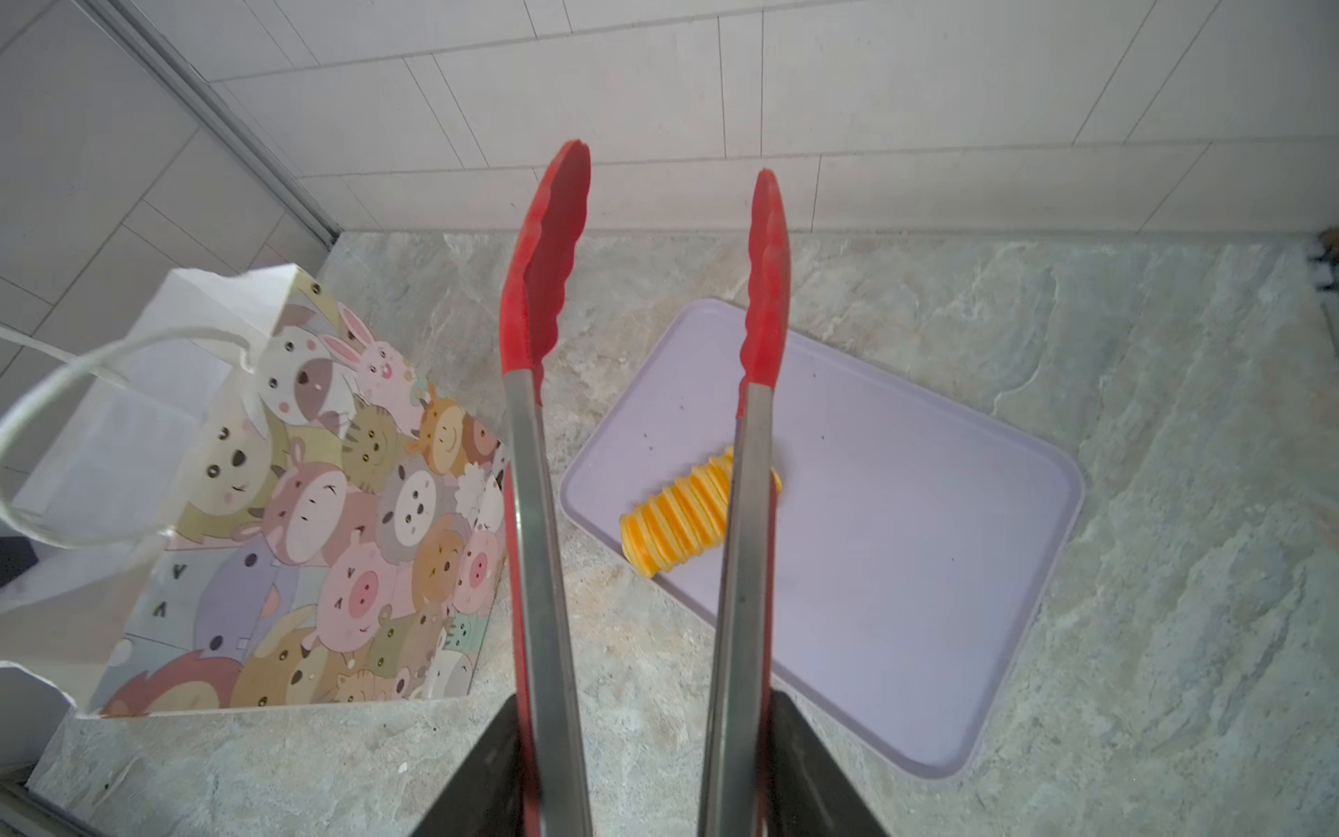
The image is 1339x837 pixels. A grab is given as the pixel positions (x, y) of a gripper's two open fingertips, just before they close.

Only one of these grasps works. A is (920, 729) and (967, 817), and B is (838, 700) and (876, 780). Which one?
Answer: A

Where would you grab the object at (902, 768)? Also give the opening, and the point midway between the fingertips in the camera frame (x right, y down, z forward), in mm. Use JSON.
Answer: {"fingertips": [[941, 737], [961, 794]], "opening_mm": 32, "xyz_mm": [213, 202, 325]}

